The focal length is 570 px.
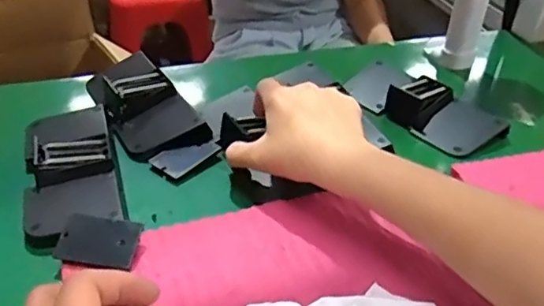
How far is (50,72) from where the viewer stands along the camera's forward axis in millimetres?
1185

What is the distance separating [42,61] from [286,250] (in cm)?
92.7

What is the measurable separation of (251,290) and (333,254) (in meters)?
0.07

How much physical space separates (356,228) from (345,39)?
28.32 inches

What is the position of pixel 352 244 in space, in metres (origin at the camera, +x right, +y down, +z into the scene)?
(0.060, 0.068, 0.423)

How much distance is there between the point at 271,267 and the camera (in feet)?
1.33

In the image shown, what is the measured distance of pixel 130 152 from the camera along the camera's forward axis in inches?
20.27

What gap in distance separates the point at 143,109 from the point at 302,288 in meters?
0.25

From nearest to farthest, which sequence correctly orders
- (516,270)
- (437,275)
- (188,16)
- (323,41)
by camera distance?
(516,270)
(437,275)
(323,41)
(188,16)

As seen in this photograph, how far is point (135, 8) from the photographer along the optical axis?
1759 millimetres

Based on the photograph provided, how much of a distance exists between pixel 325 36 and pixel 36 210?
30.81 inches

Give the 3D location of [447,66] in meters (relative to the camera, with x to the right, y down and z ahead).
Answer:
(0.209, -0.103, 0.683)

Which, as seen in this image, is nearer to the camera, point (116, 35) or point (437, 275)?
point (437, 275)

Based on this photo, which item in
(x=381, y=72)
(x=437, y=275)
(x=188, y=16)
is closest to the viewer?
(x=437, y=275)

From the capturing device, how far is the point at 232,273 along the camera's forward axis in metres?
0.40

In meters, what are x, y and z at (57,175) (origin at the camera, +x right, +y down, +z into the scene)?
(-0.171, 0.018, 0.457)

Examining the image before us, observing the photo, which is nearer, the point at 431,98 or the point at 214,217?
the point at 214,217

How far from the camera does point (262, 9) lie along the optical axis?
1.07m

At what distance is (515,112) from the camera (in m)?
0.61

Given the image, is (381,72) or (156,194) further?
(381,72)

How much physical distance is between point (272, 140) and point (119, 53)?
2.813 ft

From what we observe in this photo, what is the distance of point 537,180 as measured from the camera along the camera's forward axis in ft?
1.63

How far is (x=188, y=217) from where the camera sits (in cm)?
45.4
